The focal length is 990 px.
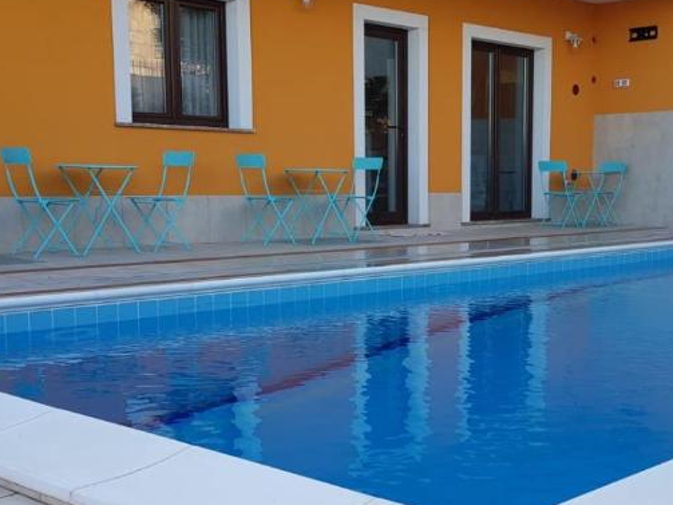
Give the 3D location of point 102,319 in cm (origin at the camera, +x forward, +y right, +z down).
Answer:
(576, -131, 38)

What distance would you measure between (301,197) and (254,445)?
20.9ft

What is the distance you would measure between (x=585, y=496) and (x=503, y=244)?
6.98 meters

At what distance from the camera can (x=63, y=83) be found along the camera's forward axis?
8.26 meters

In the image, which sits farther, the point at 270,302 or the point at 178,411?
the point at 270,302

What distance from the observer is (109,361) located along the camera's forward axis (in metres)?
4.91

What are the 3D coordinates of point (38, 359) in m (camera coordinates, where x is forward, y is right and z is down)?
(4.93, -1.42, 0.52)

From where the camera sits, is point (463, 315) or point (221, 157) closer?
point (463, 315)

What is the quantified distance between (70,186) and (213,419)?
15.9 feet

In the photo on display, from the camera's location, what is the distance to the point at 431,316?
6.15 m

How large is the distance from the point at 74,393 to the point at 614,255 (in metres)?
5.93

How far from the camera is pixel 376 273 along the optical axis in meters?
7.01

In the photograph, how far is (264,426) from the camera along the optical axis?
147 inches

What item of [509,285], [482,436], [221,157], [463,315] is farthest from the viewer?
[221,157]

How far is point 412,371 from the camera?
4635 mm

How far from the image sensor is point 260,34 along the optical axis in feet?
30.7

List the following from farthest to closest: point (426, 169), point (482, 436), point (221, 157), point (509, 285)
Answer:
point (426, 169)
point (221, 157)
point (509, 285)
point (482, 436)

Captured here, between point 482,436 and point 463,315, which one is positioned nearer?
point 482,436

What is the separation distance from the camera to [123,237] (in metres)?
8.51

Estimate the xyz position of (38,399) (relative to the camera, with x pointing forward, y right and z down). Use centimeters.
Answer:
(413, -119, 60)

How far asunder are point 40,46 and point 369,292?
3.35 meters

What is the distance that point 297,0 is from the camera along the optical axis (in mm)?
9626

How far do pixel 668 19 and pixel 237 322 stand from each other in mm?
8397
